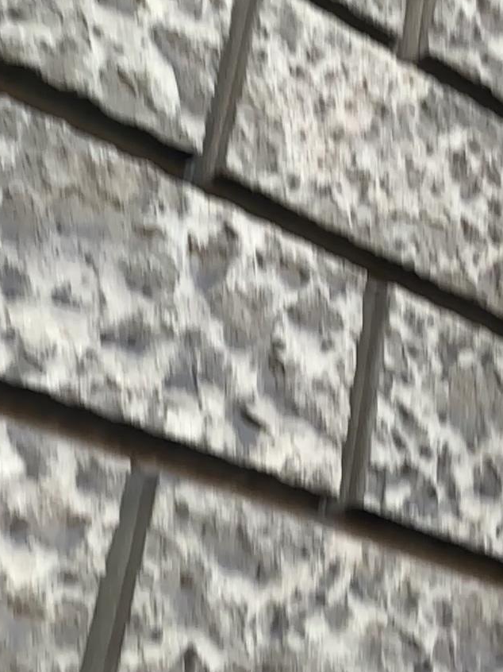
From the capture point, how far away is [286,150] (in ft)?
8.03

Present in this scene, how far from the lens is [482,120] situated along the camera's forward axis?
281cm

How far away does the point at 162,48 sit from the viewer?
2290mm

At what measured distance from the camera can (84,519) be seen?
2.05 m

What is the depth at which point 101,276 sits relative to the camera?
84.9 inches

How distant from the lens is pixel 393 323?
2.54m

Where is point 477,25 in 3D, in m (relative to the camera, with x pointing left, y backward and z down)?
(-0.52, -2.85, -0.72)

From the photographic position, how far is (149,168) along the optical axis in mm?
2252

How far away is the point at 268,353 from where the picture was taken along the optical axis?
234 centimetres

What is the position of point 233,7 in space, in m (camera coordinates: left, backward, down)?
(0.04, -2.43, -0.64)

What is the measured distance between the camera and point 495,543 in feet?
8.44
